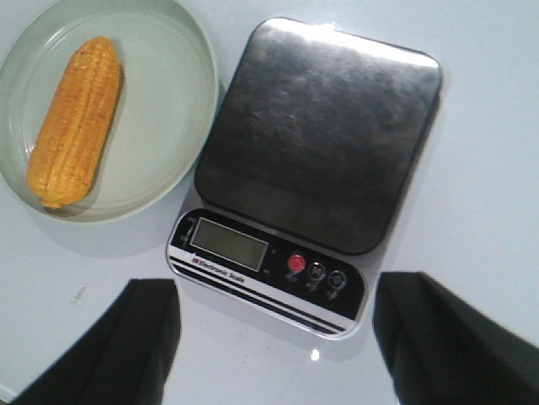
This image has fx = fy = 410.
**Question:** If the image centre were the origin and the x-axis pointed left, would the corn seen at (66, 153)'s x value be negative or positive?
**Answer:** positive

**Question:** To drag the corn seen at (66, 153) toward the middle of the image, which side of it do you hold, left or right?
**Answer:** right

